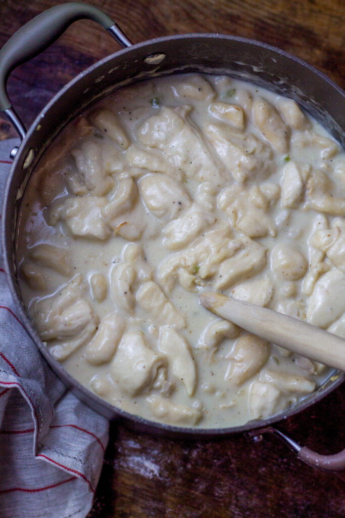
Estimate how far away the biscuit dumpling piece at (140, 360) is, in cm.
61.9
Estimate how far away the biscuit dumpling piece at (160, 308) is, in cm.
63.1
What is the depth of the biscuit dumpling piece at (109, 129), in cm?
65.6
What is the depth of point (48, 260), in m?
0.64
